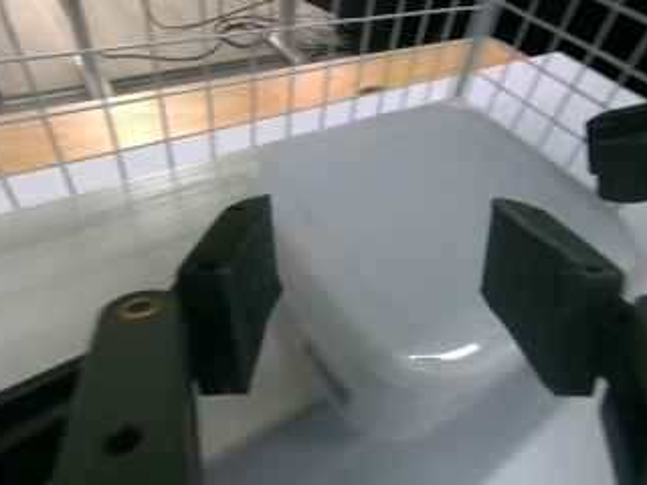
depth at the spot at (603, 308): 7.3 centimetres.
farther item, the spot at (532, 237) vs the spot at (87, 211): The spot at (87, 211).
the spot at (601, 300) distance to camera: 7.3 centimetres.
